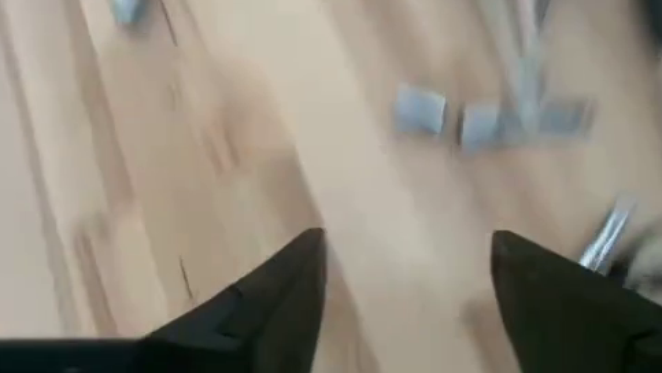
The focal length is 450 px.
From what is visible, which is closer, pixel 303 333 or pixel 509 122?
pixel 303 333

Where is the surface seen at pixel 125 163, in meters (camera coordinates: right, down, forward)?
(-0.120, -0.014, 0.271)

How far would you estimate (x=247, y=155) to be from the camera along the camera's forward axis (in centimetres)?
26.2

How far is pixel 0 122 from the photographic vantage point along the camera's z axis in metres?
0.280

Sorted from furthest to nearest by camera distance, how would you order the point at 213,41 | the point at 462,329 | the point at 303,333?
the point at 213,41, the point at 462,329, the point at 303,333

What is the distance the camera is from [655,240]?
230 millimetres

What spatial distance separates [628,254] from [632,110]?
8.3 cm

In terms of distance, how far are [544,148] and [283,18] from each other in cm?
17.3

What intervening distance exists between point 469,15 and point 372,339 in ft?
0.645

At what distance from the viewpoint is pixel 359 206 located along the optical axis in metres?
0.251

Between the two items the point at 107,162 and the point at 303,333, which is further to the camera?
the point at 107,162

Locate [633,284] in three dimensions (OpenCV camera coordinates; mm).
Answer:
(166, 54, 228)

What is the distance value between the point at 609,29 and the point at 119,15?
0.966ft

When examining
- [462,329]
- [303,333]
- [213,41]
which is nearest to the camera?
[303,333]

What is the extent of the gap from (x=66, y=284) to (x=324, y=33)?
20.9 centimetres

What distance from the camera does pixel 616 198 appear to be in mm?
235

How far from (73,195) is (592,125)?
0.305m

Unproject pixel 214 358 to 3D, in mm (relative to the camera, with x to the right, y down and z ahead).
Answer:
(-12, 18, 49)

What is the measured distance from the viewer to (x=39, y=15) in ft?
0.925

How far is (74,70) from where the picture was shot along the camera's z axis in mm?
276

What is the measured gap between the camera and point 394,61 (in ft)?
0.852

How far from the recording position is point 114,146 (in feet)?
0.893
